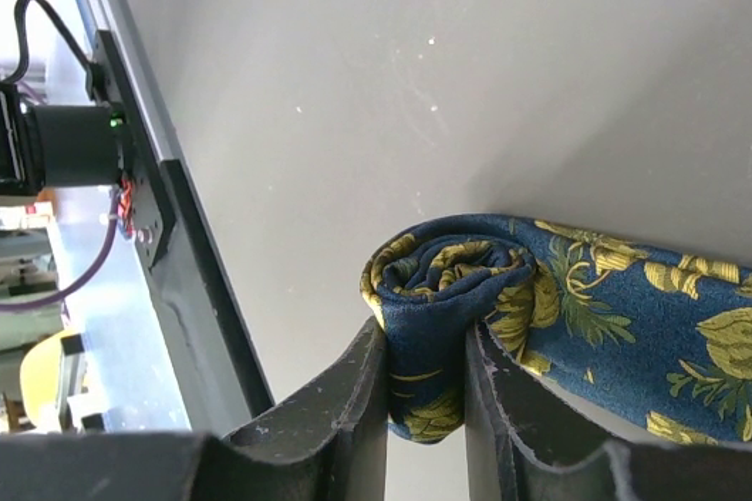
Left of the end effector or right of it, where's the blue floral fabric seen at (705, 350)?
right
